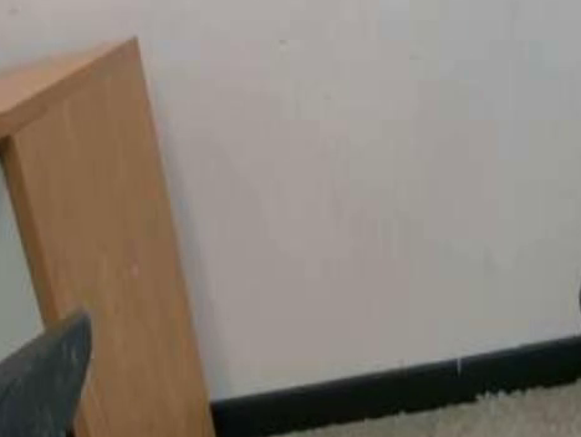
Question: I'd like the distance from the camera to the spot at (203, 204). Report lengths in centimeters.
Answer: 83.1 centimeters

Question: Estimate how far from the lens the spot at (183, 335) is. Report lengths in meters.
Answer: 0.746 meters

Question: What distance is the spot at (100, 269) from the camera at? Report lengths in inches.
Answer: 20.9 inches

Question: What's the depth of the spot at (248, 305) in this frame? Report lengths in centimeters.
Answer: 87.4 centimeters

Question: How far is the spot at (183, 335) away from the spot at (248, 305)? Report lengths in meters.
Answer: 0.147 meters

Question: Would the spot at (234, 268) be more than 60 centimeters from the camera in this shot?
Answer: yes

